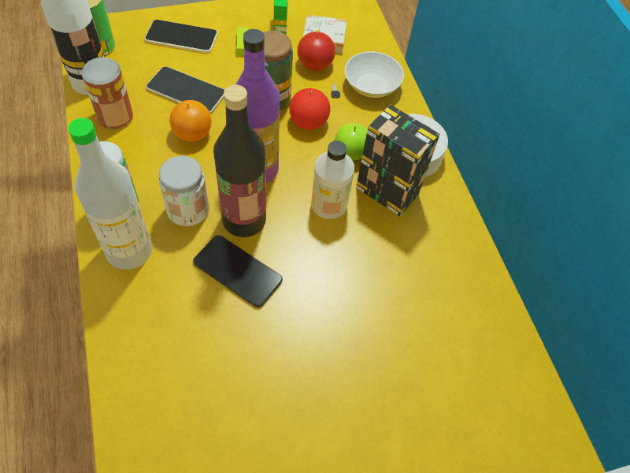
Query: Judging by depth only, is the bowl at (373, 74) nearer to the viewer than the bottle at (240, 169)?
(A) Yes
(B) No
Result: B
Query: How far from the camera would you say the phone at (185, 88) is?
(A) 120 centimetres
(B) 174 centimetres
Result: A
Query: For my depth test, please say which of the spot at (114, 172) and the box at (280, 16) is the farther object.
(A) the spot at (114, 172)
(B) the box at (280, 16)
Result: B
